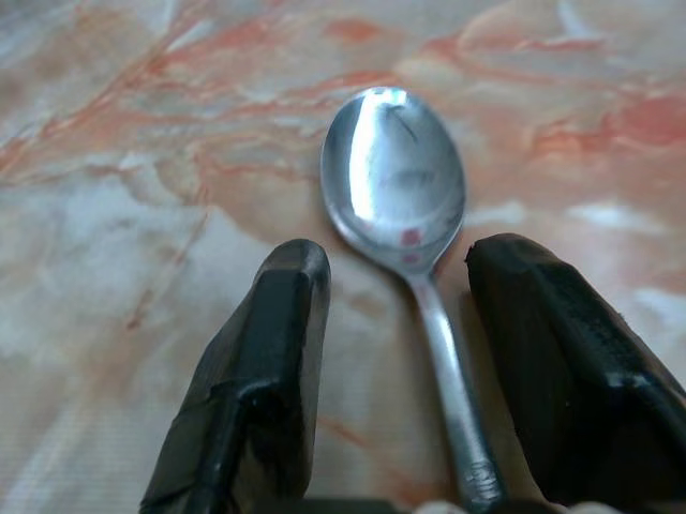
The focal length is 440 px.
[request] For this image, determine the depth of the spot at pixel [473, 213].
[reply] About 12.9 cm
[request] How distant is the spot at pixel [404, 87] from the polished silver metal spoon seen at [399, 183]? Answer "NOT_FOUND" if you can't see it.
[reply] About 6.9 cm
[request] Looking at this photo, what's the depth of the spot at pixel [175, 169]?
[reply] About 16.3 cm
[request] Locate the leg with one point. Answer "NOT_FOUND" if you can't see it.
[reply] NOT_FOUND
